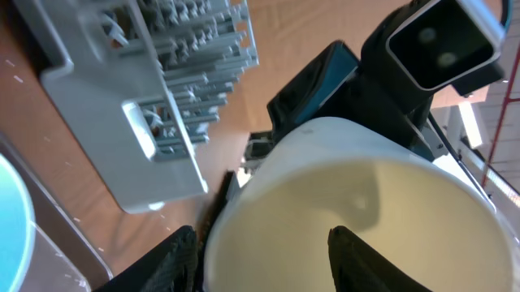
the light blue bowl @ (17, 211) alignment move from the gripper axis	left by 13.5 centimetres, down by 2.4 centimetres
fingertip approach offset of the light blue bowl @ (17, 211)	4.3 centimetres
